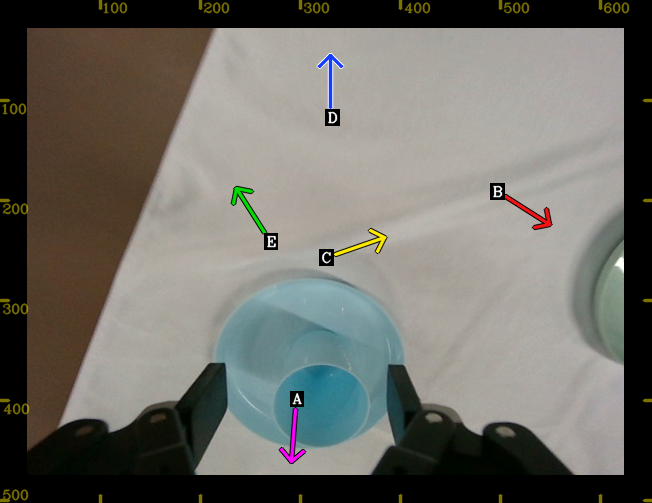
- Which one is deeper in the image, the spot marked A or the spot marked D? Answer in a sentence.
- Comparing the spot marked A and the spot marked D, the more distant object is the spot marked A.
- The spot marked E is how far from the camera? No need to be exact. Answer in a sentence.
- The estimated depth of the spot marked E from the camera is 323 millimeters.
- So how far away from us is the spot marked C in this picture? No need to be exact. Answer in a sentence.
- The spot marked C has a depth from the camera of 338 millimeters.
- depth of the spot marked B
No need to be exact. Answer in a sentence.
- The camera is separated from the spot marked B by 340 millimeters.
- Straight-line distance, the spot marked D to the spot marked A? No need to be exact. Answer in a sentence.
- The actual distance between the spot marked D and the spot marked A is close to 409 millimeters.
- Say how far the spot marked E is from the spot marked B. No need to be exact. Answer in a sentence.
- Taking depth into account, the spot marked E and the spot marked B are 294 millimeters apart.
